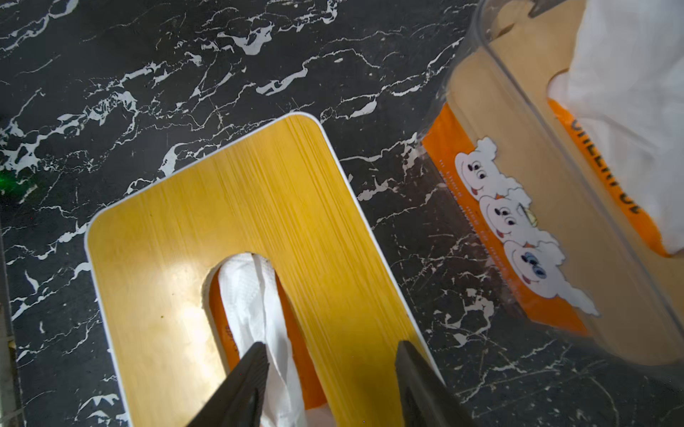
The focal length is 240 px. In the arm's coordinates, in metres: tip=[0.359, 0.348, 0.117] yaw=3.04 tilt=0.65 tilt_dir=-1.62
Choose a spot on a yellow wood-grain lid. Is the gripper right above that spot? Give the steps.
Yellow wood-grain lid: pixel (259, 207)
Where the gripper would land: (334, 346)
Offset right in the image ≈ -0.036 m
Offset up in the image ≈ 0.058 m
Image right, in the arm's axes = (cos(yaw), sin(yaw)) = (cos(3.04), sin(3.04)) = (-0.995, 0.101)
Image up, in the arm's axes = (-sin(yaw), cos(yaw)) = (-0.101, -0.995)
Move = offset right × image right + offset up × image up = -0.036 × (-0.995, 0.101) + 0.058 × (-0.101, -0.995) = (0.030, -0.061) m
Target = tip + move = (0.359, 0.348) + (0.030, -0.061) = (0.389, 0.287) m
Length of the move = √(0.030² + (-0.061)²) = 0.068 m
Lined up (within 0.02 m)? 0.068 ≥ 0.02, so no
